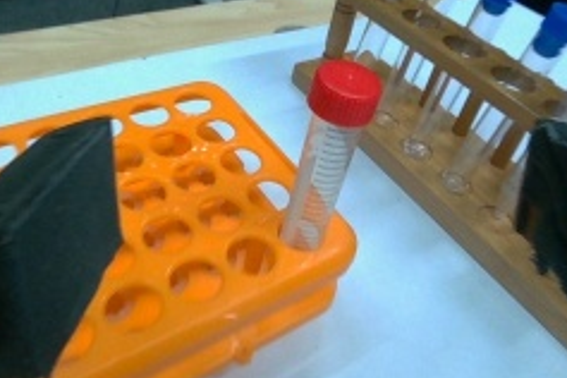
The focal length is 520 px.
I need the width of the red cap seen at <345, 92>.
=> 1.9 cm
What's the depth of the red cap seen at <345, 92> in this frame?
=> 15.0 cm
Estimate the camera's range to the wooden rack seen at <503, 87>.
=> 23.3 cm
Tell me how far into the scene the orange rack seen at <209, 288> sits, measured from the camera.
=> 17.8 cm
